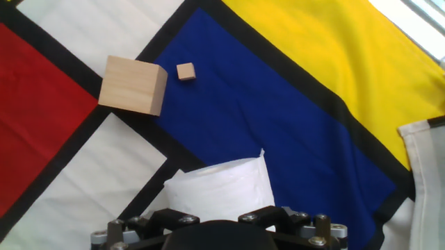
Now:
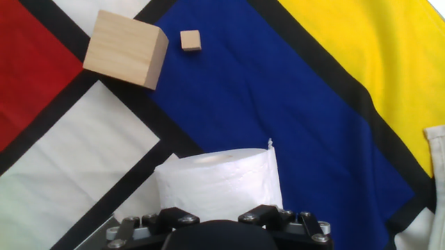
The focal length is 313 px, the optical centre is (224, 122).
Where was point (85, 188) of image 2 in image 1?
[106, 206]
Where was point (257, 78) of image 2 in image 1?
[246, 97]
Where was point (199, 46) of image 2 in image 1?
[193, 76]
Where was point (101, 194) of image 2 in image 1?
[121, 210]
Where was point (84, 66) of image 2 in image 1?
[99, 102]
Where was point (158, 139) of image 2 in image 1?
[166, 158]
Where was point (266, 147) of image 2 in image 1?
[258, 156]
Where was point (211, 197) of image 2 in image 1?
[212, 201]
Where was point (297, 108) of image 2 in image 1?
[283, 120]
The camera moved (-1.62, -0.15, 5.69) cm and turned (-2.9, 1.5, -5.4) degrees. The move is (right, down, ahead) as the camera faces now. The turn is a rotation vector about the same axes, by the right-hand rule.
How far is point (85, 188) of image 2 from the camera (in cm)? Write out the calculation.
Same point in image 1: (106, 206)
Lens distortion: small
Without the rotation = (106, 206) rotated by (2.9, -1.5, 5.4) degrees = (91, 178)
Parallax in y = 178 - 188 = -10 px
Pixels from centre = 178 - 122 = 56 px
Depth = (focal length * move down - pixels from centre * move ahead) / parallax = (313 * (-0.15) - 56 * 5.69) / (-10) = (-46.95 - 318.64) / (-10) = -365.59 / (-10) = 36.6 cm
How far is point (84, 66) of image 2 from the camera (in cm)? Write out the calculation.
Same point in image 1: (99, 102)
Lens distortion: small
Without the rotation = (99, 102) rotated by (2.9, -1.5, 5.4) degrees = (92, 73)
Parallax in x = 92 - 84 = 8 px, too small to triangulate
Depth: about 30.3 cm
